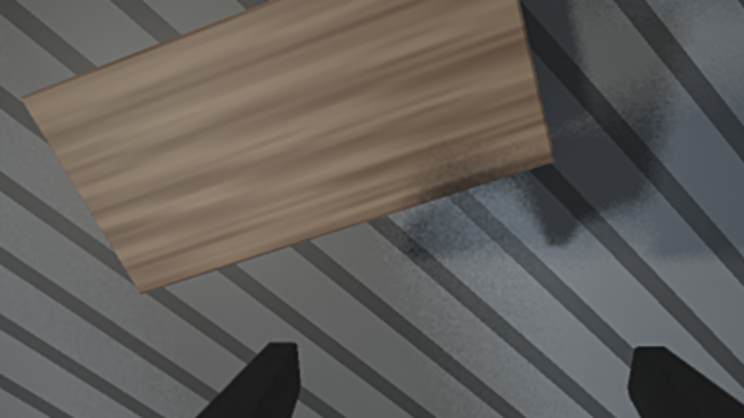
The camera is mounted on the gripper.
Operator: Sideways move to line up with the surface at (x=299, y=229), please. Roughly is fine.
Robot: Left by 4 cm.
Operator: Work out where to send the fingers, relative to themselves, to reach the block @ (x=305, y=113). Roughly is fine.
Robot: Left by 3 cm, up by 5 cm, forward by 1 cm.
Operator: The gripper must shift which way to line up with the surface at (x=372, y=48), left or right?
Robot: Left.
